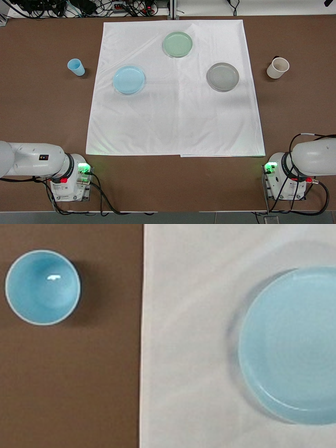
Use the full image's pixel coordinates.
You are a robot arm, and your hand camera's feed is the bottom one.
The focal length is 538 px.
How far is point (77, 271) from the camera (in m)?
0.625
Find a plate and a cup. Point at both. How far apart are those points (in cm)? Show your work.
Plate: at (317, 346), depth ≈ 62.5 cm
Cup: at (42, 287), depth ≈ 62.6 cm
Offset across the image ≈ 32.8 cm
Depth offset = 62.6 − 62.5 = 0.1 cm
Straight-line distance = √(offset across the image² + depth offset²) = √(32.8² + 0.1²) = 32.8 cm
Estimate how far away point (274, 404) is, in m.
0.632
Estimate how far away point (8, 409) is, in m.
0.644
